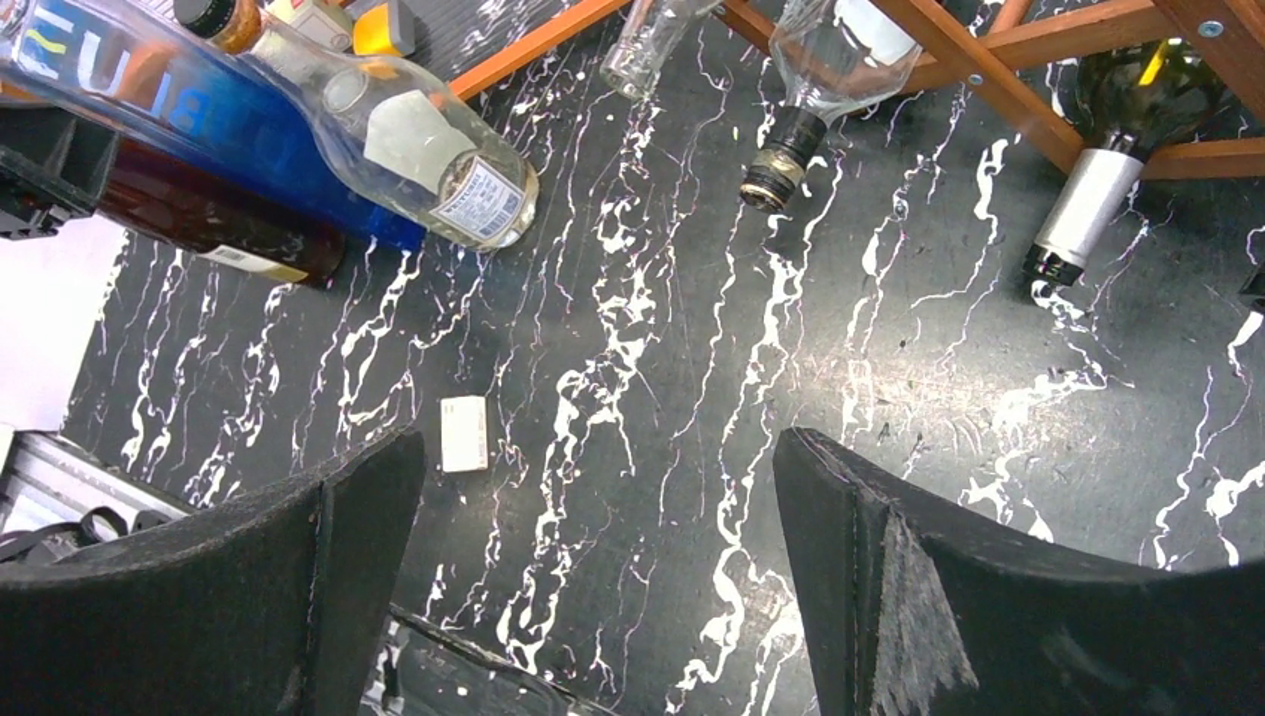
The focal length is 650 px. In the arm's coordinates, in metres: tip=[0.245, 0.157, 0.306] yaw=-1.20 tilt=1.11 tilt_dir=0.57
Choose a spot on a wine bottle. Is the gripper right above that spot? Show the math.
Wine bottle: pixel (1107, 155)
Going straight down, the gripper lands at: (786, 474)
Error right in the image ≈ 0.180 m
Error up in the image ≈ 0.156 m
Image right, in the arm's axes = (cos(yaw), sin(yaw)) = (cos(-1.20), sin(-1.20)) = (0.362, -0.932)
Image up, in the arm's axes = (-sin(yaw), cos(yaw)) = (0.932, 0.362)
Move = error right × image right + error up × image up = 0.180 × (0.362, -0.932) + 0.156 × (0.932, 0.362) = (0.211, -0.111) m
Target = tip + move = (0.245, 0.157) + (0.211, -0.111) = (0.456, 0.046) m
Distance to move = √(0.211² + (-0.111)²) = 0.238 m
Lined up (within 0.02 m)? 0.238 ≥ 0.02, so no
